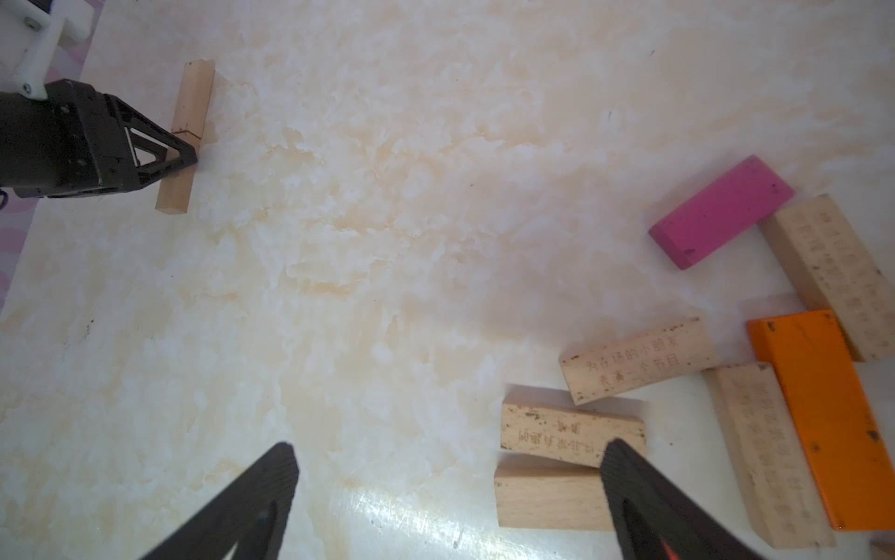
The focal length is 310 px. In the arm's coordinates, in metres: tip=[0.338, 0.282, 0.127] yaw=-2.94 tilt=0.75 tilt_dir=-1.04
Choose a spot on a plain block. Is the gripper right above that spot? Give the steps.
Plain block: at (660, 354)
Where the gripper would land: (497, 409)
Offset right in the image ≈ 0.090 m
Offset up in the image ≈ 0.032 m
Image right, in the arm's axes = (cos(yaw), sin(yaw)) = (cos(-2.94), sin(-2.94)) = (-0.980, -0.200)
Image up, in the arm's axes = (-sin(yaw), cos(yaw)) = (0.200, -0.980)
Move = offset right × image right + offset up × image up = 0.090 × (-0.980, -0.200) + 0.032 × (0.200, -0.980) = (-0.082, -0.049) m
New position = tip + move = (0.338, 0.282) + (-0.082, -0.049) = (0.256, 0.233) m
Length of the move = √((-0.082)² + (-0.049)²) = 0.096 m
Lined up (within 0.02 m)? 0.096 ≥ 0.02, so no
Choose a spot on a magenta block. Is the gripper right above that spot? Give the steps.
Magenta block: at (750, 191)
Where the gripper would land: (497, 409)
Offset right in the image ≈ 0.142 m
Offset up in the image ≈ 0.112 m
Image right, in the arm's axes = (cos(yaw), sin(yaw)) = (cos(-2.94), sin(-2.94)) = (-0.980, -0.200)
Image up, in the arm's axes = (-sin(yaw), cos(yaw)) = (0.200, -0.980)
Move = offset right × image right + offset up × image up = 0.142 × (-0.980, -0.200) + 0.112 × (0.200, -0.980) = (-0.117, -0.138) m
New position = tip + move = (0.338, 0.282) + (-0.117, -0.138) = (0.221, 0.144) m
Length of the move = √((-0.117)² + (-0.138)²) = 0.181 m
Lined up (within 0.02 m)? 0.181 ≥ 0.02, so no
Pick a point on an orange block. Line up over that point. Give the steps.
Orange block: at (800, 341)
Where the gripper would land: (497, 409)
Offset right in the image ≈ 0.151 m
Offset up in the image ≈ 0.038 m
Image right, in the arm's axes = (cos(yaw), sin(yaw)) = (cos(-2.94), sin(-2.94)) = (-0.980, -0.200)
Image up, in the arm's axes = (-sin(yaw), cos(yaw)) = (0.200, -0.980)
Move = offset right × image right + offset up × image up = 0.151 × (-0.980, -0.200) + 0.038 × (0.200, -0.980) = (-0.140, -0.067) m
New position = tip + move = (0.338, 0.282) + (-0.140, -0.067) = (0.198, 0.215) m
Length of the move = √((-0.140)² + (-0.067)²) = 0.155 m
Already lined up (within 0.02 m)? 0.155 ≥ 0.02, so no
